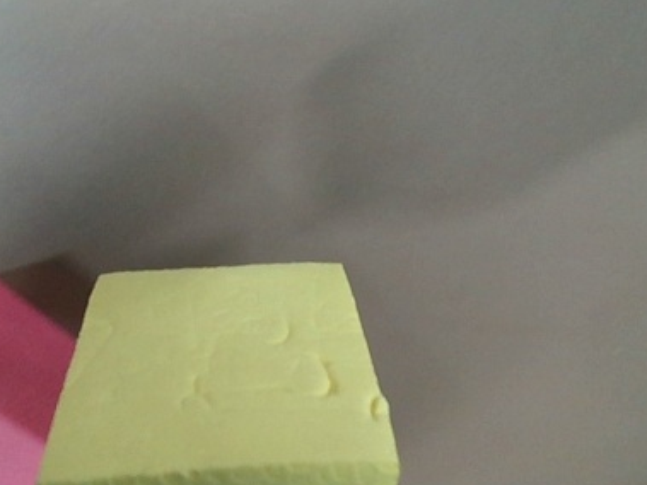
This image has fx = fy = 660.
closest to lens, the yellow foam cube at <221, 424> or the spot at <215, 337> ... yellow foam cube at <221, 424>
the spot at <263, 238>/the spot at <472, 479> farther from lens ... spot at <472, 479>
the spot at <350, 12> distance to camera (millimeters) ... 225
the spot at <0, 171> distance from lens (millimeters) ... 239
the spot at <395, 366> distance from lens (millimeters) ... 304
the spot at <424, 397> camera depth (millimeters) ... 316
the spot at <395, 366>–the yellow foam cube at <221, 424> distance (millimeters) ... 198
